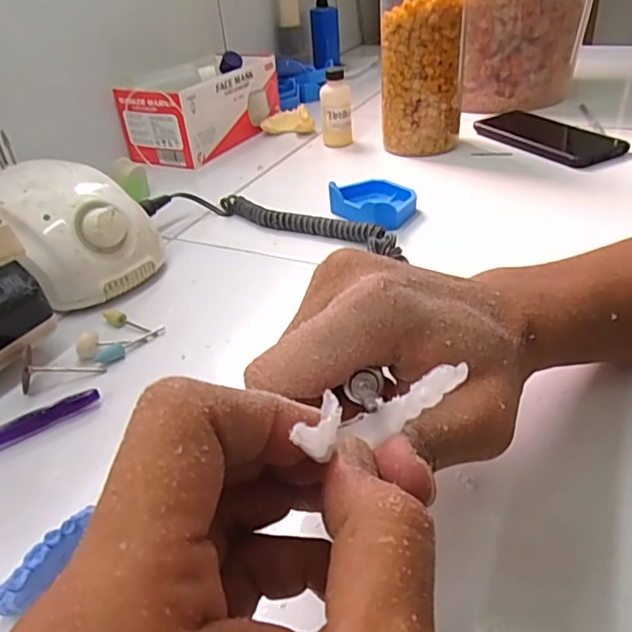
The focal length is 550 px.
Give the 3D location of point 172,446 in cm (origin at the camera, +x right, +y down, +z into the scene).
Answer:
(-3.0, 2.7, 11.4)

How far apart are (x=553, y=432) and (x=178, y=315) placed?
25.6cm

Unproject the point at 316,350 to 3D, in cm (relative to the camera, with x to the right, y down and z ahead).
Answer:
(0.0, 1.2, 18.7)

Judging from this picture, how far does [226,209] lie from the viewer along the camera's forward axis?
0.535 metres

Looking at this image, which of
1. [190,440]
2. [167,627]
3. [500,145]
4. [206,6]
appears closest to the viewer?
[167,627]

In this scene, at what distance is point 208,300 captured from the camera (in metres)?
0.414

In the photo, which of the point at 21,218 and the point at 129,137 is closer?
the point at 21,218

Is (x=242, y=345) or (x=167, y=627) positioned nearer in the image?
(x=167, y=627)

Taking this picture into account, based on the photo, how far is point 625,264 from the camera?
0.898 ft

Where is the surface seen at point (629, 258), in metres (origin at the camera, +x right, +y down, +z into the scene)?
(0.159, -0.029, 0.279)

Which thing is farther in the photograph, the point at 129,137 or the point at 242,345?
the point at 129,137

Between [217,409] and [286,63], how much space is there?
0.821m

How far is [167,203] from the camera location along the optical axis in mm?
517

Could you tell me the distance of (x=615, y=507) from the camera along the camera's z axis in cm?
24.6

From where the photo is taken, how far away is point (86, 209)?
401 millimetres

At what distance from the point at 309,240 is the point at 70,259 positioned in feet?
0.625

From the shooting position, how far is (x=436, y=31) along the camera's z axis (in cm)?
54.6

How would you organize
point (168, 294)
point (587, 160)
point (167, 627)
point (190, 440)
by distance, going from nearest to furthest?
point (167, 627), point (190, 440), point (168, 294), point (587, 160)

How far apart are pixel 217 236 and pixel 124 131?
0.869ft

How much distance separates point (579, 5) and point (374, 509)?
75.1cm

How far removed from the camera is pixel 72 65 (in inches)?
28.89

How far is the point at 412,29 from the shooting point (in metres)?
0.547

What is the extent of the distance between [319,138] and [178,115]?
177 mm
